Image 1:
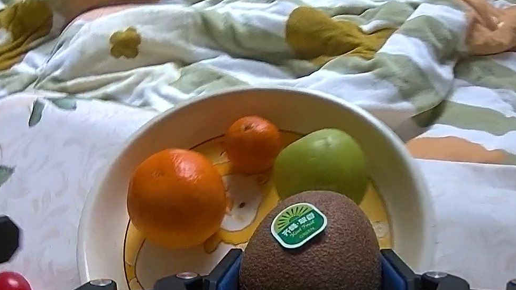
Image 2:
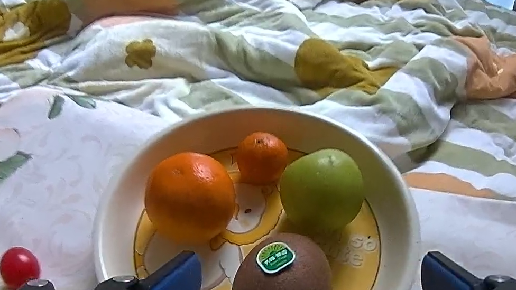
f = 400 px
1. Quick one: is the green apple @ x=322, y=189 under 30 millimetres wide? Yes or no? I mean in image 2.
no
